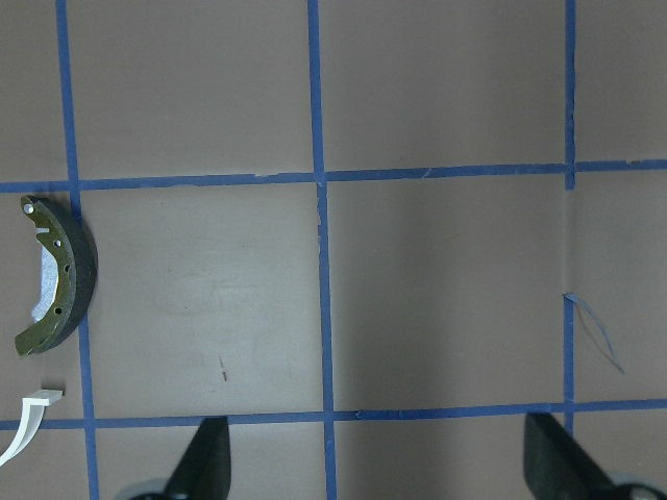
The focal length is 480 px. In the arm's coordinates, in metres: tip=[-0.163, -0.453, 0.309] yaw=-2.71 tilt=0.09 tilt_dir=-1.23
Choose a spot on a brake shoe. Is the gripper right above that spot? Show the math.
Brake shoe: at (56, 275)
Where the gripper would land: (349, 301)
Error right in the picture ~ -0.280 m
Error up in the picture ~ 0.031 m
Picture right, in the arm's axes = (cos(yaw), sin(yaw)) = (cos(-2.71), sin(-2.71)) = (-0.908, -0.418)
Picture up, in the arm's axes = (-sin(yaw), cos(yaw)) = (0.418, -0.908)
Move = error right * picture right + error up * picture up = -0.280 * (-0.908, -0.418) + 0.031 * (0.418, -0.908) = (0.267, 0.089) m
Goal = tip + move = (-0.163, -0.453) + (0.267, 0.089) = (0.104, -0.364) m
Length of the move = sqrt(0.267**2 + 0.089**2) = 0.281 m
Lined up (within 0.02 m)? 0.281 >= 0.02, so no
